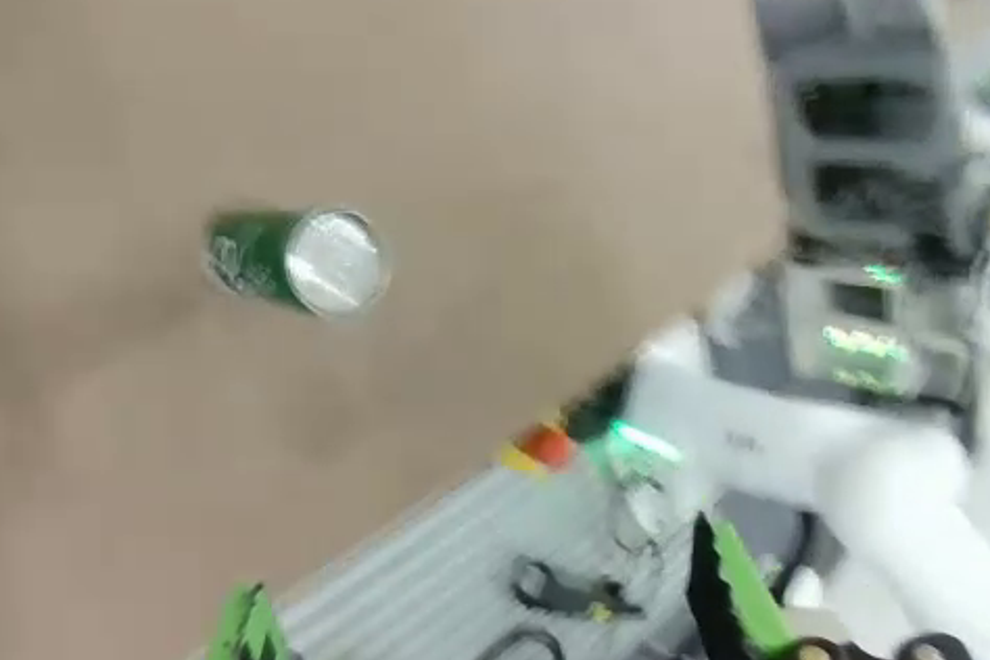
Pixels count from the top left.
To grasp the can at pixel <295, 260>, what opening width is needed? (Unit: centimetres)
~4.7 cm
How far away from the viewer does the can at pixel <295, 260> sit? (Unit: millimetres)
~339 mm
